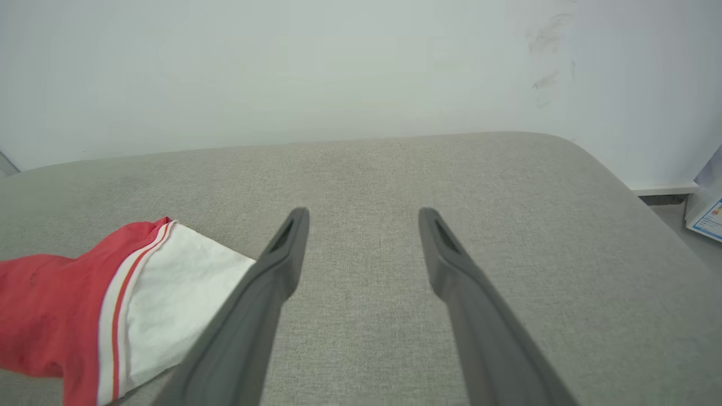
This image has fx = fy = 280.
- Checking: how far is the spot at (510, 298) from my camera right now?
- 22.6cm
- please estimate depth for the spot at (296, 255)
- 8.9cm
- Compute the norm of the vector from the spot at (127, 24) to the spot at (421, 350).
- 72.6cm
